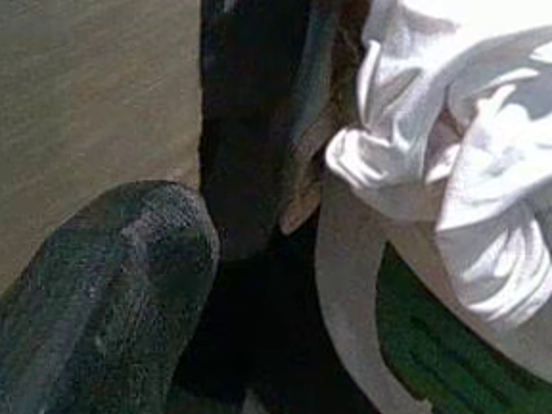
Prompt: please estimate depth for the spot at (428, 112)
A. 564 mm B. 141 mm C. 224 mm D. 355 mm
Response: D

Prompt: What's the range from the camera to the spot at (35, 92)?
A. 131 mm B. 242 mm
Response: B

Prompt: Which is at less depth: the spot at (437, 309) or the spot at (198, 209)?
A. the spot at (198, 209) B. the spot at (437, 309)
Response: A

Prompt: So is the spot at (349, 45) further from the camera than 200 mm, would you say?
A. No B. Yes
Response: B

Prompt: I need to know: is the spot at (529, 146) over 100 mm from the camera?
A. No B. Yes
Response: B

Prompt: Estimate the camera's range to the spot at (102, 204).
A. 88 mm B. 166 mm
Response: A

Prompt: How far do you reckon the spot at (198, 209) is from the spot at (437, 309)?
A. 429 mm B. 252 mm C. 1244 mm D. 731 mm
Response: A

